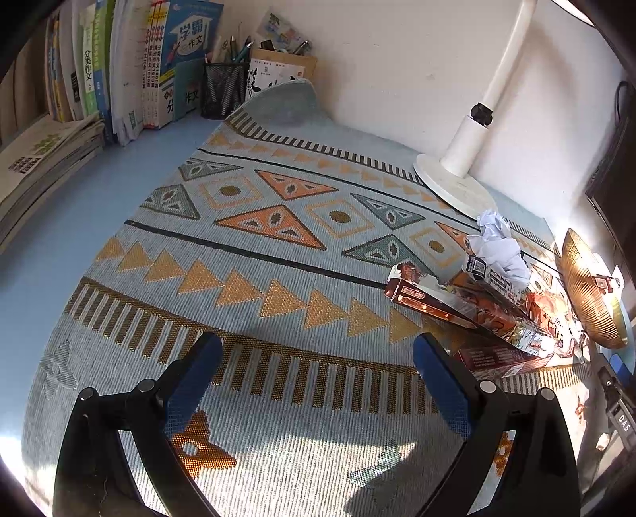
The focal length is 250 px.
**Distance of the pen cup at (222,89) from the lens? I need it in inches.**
11.3 inches

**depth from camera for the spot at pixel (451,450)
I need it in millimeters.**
99 millimeters

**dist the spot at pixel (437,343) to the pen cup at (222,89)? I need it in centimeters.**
41.4 centimeters

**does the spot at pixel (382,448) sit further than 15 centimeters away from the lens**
no

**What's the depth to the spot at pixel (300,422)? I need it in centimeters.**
10.2 centimeters

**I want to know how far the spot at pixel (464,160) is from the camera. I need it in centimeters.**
30.4 centimeters

